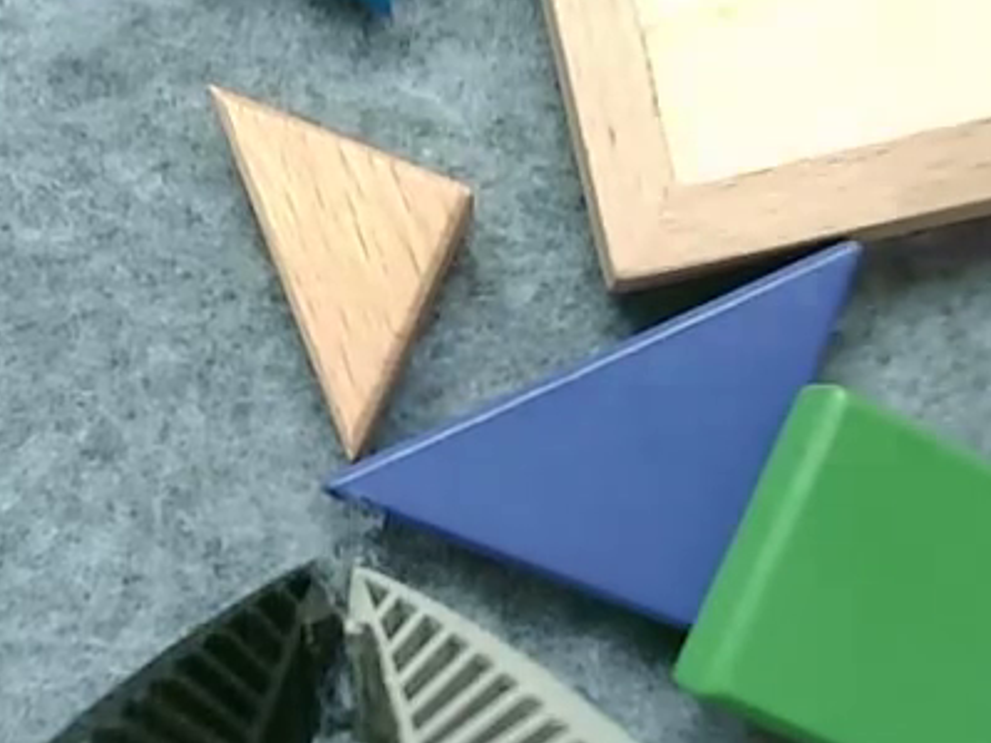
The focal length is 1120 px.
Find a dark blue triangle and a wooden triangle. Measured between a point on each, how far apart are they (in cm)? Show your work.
Dark blue triangle: at (642, 453), depth ≈ 12.6 cm
Wooden triangle: at (358, 252), depth ≈ 13.2 cm
Difference in the image plane ≈ 4.0 cm
Depth difference = 13.2 - 12.6 = 0.6 cm
Total distance = √(difference in the image plane² + depth difference²) = √(4.0² + 0.6²) = 4.0 cm
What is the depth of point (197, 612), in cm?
13.8
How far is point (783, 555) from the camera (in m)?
0.12
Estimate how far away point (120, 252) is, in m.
0.14
